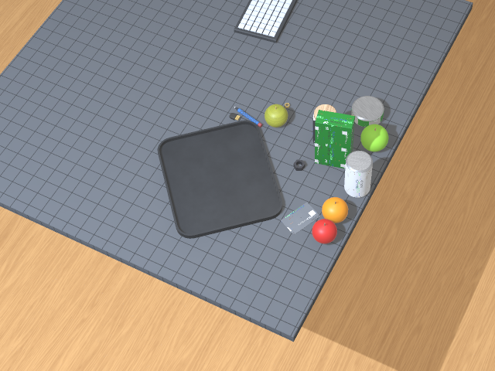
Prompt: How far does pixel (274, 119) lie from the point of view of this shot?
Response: 2.50 m

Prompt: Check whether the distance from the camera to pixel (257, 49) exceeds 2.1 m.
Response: Yes

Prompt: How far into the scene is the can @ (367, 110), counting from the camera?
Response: 2.51 m

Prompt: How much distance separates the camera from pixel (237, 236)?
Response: 2.36 m

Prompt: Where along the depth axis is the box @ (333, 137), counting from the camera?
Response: 2.36 m

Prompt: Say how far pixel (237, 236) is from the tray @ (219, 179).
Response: 0.18 m

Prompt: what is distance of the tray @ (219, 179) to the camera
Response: 2.46 m

